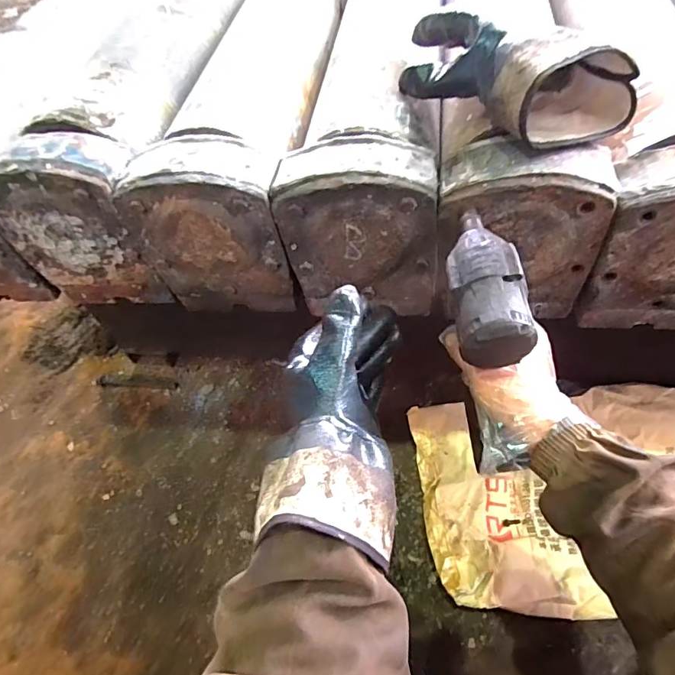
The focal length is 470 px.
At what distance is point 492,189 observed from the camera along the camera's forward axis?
427 millimetres

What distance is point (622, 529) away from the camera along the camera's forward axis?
0.929 ft

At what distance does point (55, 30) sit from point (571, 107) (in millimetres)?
667

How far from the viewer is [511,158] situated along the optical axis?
1.433ft

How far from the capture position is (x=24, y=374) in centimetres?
111.2

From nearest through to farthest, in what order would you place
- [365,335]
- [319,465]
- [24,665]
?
1. [319,465]
2. [365,335]
3. [24,665]

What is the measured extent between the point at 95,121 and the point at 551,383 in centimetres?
53.3

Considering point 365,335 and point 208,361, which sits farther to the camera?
point 208,361

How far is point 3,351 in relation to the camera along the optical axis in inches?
46.12

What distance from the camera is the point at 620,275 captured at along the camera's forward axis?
468mm

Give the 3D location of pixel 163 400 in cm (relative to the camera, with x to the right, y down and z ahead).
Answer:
(-36.9, 14.4, 103.6)

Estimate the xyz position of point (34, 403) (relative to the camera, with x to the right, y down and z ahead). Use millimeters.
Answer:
(-645, 152, 1062)

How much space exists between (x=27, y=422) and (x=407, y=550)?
83.4 centimetres

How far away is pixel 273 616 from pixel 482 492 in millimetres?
606

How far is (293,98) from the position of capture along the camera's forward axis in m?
0.615

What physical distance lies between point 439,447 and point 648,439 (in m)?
0.393

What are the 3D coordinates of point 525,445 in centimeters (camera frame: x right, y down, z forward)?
(14.8, 8.6, 34.6)

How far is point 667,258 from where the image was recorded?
438 mm

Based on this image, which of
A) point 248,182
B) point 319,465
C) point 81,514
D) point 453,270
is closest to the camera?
point 319,465

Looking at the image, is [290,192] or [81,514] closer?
[290,192]

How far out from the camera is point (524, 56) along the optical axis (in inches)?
15.94

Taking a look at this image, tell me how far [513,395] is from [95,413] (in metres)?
0.950

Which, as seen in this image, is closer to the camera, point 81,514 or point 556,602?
point 556,602
